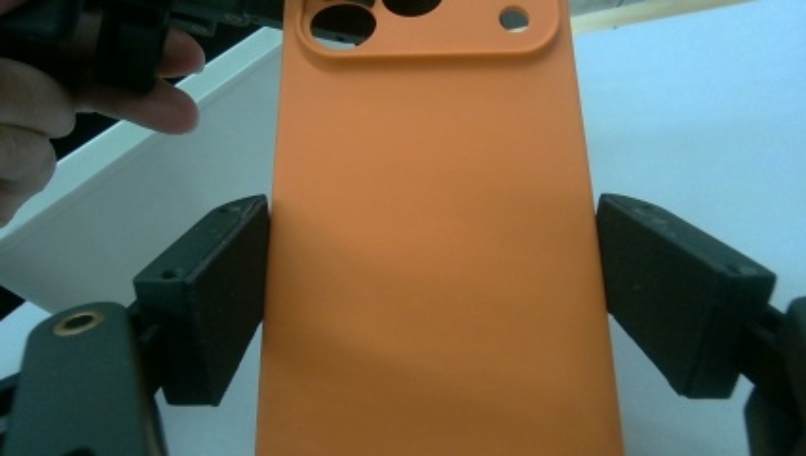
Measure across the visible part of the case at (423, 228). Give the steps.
Real size ≈ 7.3 cm
Edge pixels: (272, 228), (594, 228)
Size in pixels = 594 − 272 = 322 px
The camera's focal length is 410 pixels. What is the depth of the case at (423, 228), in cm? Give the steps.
Distance = focal length × real size / size in pixels = 410 × 7.3 / 322 = 9.3 cm
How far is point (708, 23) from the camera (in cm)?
26.5
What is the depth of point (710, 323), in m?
0.064
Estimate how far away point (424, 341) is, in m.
0.089
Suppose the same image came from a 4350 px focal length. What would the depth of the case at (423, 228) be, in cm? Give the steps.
Distance = focal length × real size / size in pixels = 4350 × 7.3 / 322 = 98.6 cm
